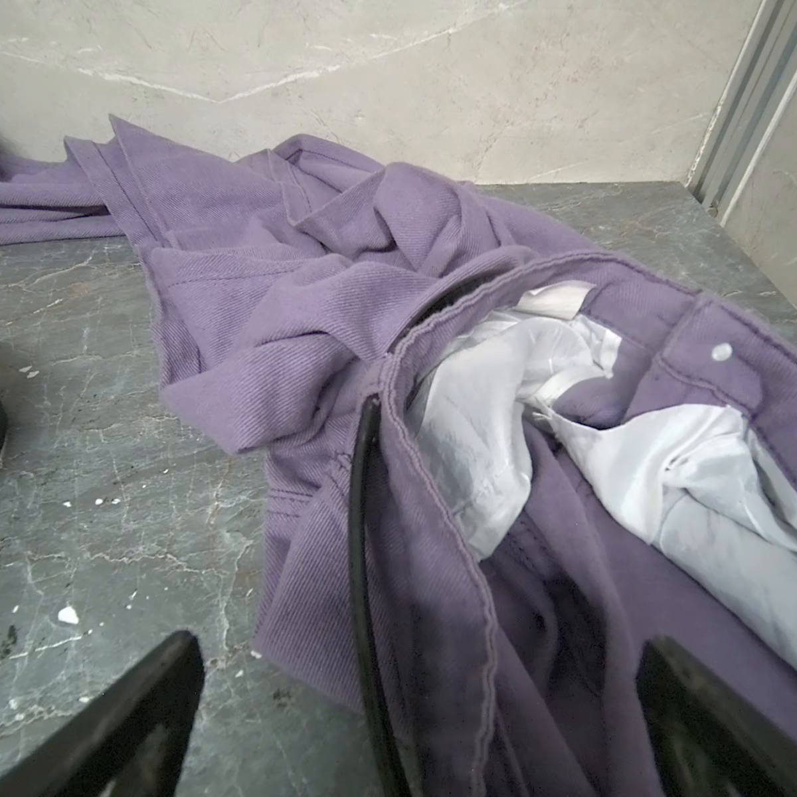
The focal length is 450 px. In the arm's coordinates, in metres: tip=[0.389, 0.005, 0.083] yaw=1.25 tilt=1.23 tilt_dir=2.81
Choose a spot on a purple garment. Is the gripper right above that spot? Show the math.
Purple garment: at (325, 261)
Spot straight below the gripper: (429, 695)
Error right in the picture ≈ -0.049 m
Error up in the picture ≈ 0.157 m
Picture right, in the arm's axes = (cos(yaw), sin(yaw)) = (cos(1.25), sin(1.25)) = (0.315, 0.949)
Picture up, in the arm's axes = (-sin(yaw), cos(yaw)) = (-0.949, 0.315)
Move = error right × picture right + error up × picture up = -0.049 × (0.315, 0.949) + 0.157 × (-0.949, 0.315) = (-0.164, 0.003) m
Goal = tip + move = (0.389, 0.005) + (-0.164, 0.003) = (0.225, 0.008) m
Length of the move = √((-0.164)² + 0.003²) = 0.164 m
Lined up (within 0.02 m)? 0.164 ≥ 0.02, so no
